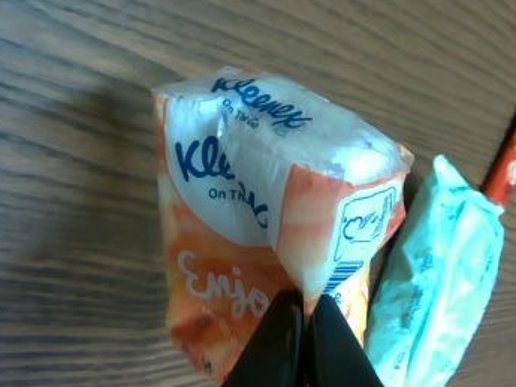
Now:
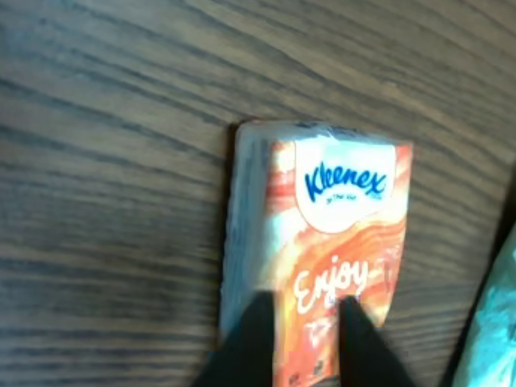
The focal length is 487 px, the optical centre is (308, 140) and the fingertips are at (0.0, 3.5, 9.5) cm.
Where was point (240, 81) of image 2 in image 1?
[110, 90]
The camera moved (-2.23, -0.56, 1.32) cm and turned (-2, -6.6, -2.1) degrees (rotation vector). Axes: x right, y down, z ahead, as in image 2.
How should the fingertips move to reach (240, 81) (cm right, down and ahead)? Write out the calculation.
Same point in image 1: (110, 90)
Lens distortion: small
With the camera's turn undone = (110, 90) rotated by (2, 6.6, 2.1) degrees = (174, 69)
Parallax in x = 174 - 240 = -66 px
Pixels from centre = 174 - 308 = -134 px
Depth = (focal length * move right - pixels from centre * move ahead) / parallax = (487 * (-2.23) - (-134) * 1.32) / (-66) = (-1086.01 - (-176.88)) / (-66) = -909.13 / (-66) = 13.8 cm
Right of the camera = (x - centre x) * depth / focal length = (240 - 308) * 13.8 / 487 = -1.9 cm
Down from the camera = (y - centre y) * depth / focal length = (81 - 140) * 13.8 / 487 = -1.7 cm
From the fingertips = (right, down, depth) - fingertips = (-1.9, -1.7, 13.8) - (0.0, 3.5, 9.5) = (-1.9, -5.2, 4.3) cm
Is that point where the fingertips would close? no
